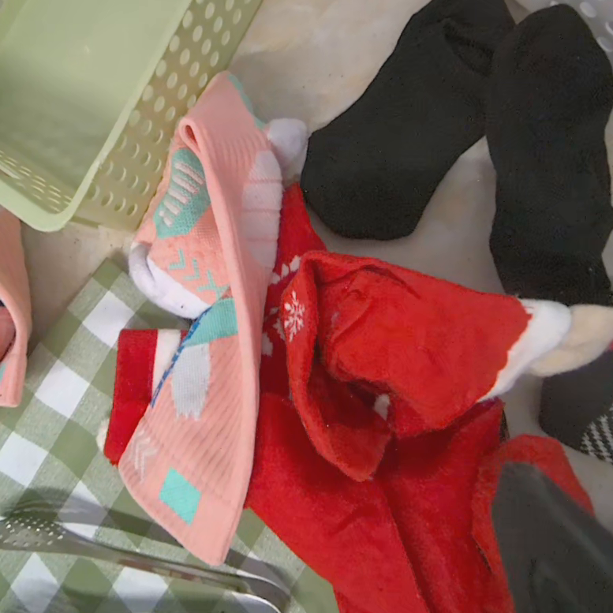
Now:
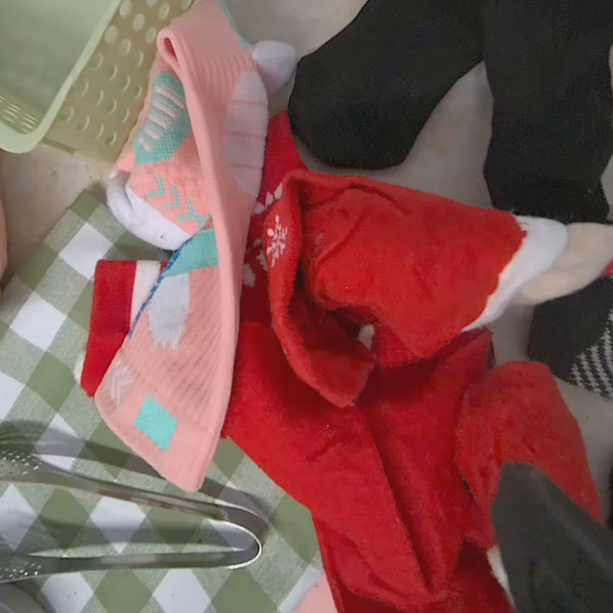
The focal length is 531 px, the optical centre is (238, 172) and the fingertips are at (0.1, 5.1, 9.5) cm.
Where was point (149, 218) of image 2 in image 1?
[170, 289]
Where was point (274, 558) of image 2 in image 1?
out of view
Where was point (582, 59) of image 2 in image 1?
[578, 141]
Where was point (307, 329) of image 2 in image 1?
[324, 401]
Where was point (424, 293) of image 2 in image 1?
[437, 370]
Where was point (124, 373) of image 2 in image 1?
[147, 443]
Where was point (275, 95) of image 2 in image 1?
[288, 169]
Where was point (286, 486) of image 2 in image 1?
[307, 559]
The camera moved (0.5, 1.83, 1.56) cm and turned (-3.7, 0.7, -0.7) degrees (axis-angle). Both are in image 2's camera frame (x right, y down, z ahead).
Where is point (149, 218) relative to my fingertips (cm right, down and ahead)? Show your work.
Match in image 1: (170, 289)
Lens distortion: small, but non-square pixels can throw off triangulation
Depth ~ 28.1 cm
Right of the camera = (x - centre x) * depth / focal length = (149 - 238) * 28.1 / 531 = -4.7 cm
Down from the camera = (y - centre y) * depth / focal length = (218 - 172) * 28.1 / 531 = 2.4 cm
Offset = (right, down, depth) - fingertips = (-4.7, 2.4, 28.1) - (0.1, 5.1, 9.5) = (-4.8, -2.7, 18.6) cm
If I closed now, would that point be between the fingertips? no
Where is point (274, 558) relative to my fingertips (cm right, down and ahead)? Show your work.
Match in image 1: out of view, so can't triangulate
Depth ~ 24.8 cm
Right of the camera ~ 1.7 cm
Down from the camera ~ 16.8 cm
Offset = (right, down, depth) - fingertips = (1.7, 16.8, 24.8) - (0.1, 5.1, 9.5) = (1.6, 11.7, 15.3) cm
If I closed now, would that point be between the fingertips? no
